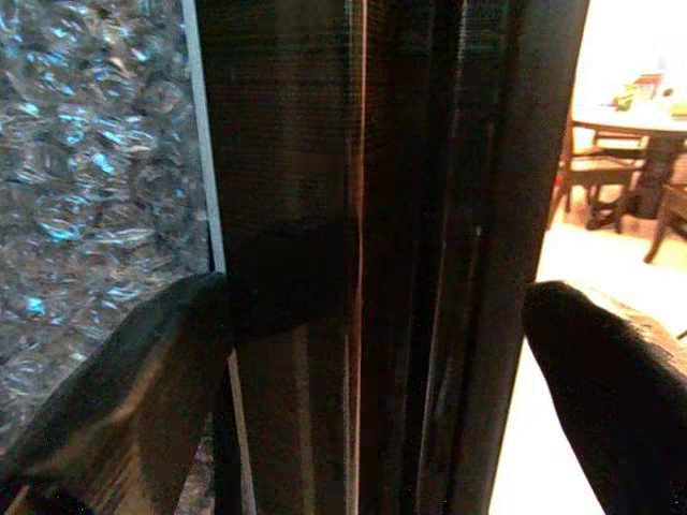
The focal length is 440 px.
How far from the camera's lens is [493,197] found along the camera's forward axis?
0.098m

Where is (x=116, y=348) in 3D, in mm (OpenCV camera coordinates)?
(-34, 14, 65)

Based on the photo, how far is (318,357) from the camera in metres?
0.103

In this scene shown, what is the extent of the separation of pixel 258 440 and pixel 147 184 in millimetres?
72

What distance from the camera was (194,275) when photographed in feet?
0.322

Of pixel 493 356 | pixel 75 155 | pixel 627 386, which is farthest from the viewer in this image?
pixel 493 356

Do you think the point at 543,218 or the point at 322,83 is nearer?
the point at 322,83

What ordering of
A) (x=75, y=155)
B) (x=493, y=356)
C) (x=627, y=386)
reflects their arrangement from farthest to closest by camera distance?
(x=493, y=356), (x=75, y=155), (x=627, y=386)

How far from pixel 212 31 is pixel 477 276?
7.8 cm

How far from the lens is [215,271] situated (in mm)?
98

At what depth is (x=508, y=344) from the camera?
0.115 meters

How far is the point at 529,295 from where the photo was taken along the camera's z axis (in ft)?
0.336

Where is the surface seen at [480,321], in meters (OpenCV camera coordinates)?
(0.035, 0.017, 0.112)

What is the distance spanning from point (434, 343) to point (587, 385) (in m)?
0.043

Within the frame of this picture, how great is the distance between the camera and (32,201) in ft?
0.300

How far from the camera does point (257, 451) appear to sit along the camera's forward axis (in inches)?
4.65

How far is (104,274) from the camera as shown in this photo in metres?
0.098

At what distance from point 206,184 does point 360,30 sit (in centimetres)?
4.2

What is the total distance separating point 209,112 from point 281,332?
0.050m

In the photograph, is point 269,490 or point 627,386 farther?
point 269,490

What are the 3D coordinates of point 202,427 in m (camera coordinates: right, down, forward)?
(-0.027, 0.032, 0.082)

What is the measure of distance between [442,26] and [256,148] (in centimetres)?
4.4
